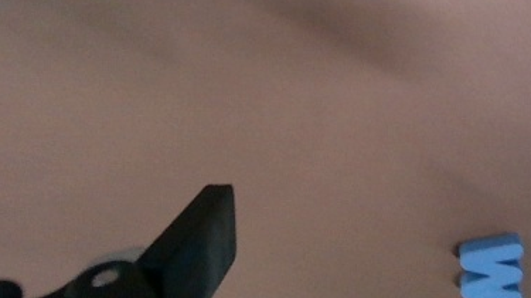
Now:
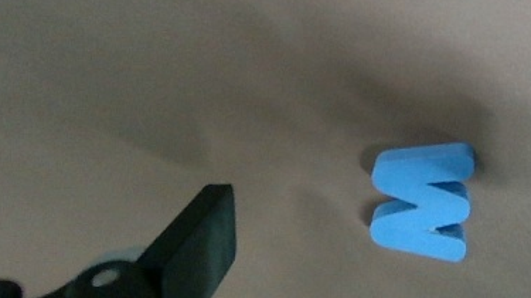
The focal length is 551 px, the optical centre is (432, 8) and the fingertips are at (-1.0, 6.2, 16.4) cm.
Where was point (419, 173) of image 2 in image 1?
[489, 257]
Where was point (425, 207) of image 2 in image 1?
[494, 276]
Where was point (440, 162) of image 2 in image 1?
[501, 249]
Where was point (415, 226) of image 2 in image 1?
[489, 287]
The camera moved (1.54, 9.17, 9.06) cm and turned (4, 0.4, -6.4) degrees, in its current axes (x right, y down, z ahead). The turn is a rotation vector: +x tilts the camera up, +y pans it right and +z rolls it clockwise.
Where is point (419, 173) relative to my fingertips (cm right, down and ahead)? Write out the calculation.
Match in image 1: (489, 257)
Lens distortion: small
With the camera's turn undone = (489, 257) rotated by (-4, -0.4, 6.4) degrees = (456, 310)
Parallax in y = 310 − 173 = 137 px
Pixels from centre = 310 − 8 = 302 px
Depth = (focal length × move down − pixels from centre × move ahead) / parallax = (551 × 9.17 − 302 × 9.06) / 137 = (5052.67 − 2736.12) / 137 = 2316.55 / 137 = 16.9 cm
Right of the camera = (x − centre x) × depth / focal length = (419 − 432) × 16.9 / 551 = -0.4 cm
Down from the camera = (y − centre y) × depth / focal length = (173 − 8) × 16.9 / 551 = 5.1 cm
From the fingertips = (right, down, depth) − fingertips = (-0.4, 5.1, 16.9) − (-1.0, 6.2, 16.4) = (0.6, -1.1, 0.5) cm
Is that point where the fingertips would close? maybe
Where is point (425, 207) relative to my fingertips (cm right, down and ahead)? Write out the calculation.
Match in image 1: (494, 276)
Lens distortion: small
With the camera's turn undone = (494, 276) rotated by (-4, -0.4, 6.4) degrees = (459, 330)
Parallax in y = 330 − 207 = 123 px
Pixels from centre = 330 − 8 = 322 px
Depth = (focal length × move down − pixels from centre × move ahead) / parallax = (551 × 9.17 − 322 × 9.06) / 123 = (5052.67 − 2917.32) / 123 = 2135.35 / 123 = 17.4 cm
Right of the camera = (x − centre x) × depth / focal length = (425 − 432) × 17.4 / 551 = -0.2 cm
Down from the camera = (y − centre y) × depth / focal length = (207 − 8) × 17.4 / 551 = 6.3 cm
From the fingertips = (right, down, depth) − fingertips = (-0.2, 6.3, 17.4) − (-1.0, 6.2, 16.4) = (0.8, 0.1, 1.0) cm
Is that point where the fingertips would close? maybe
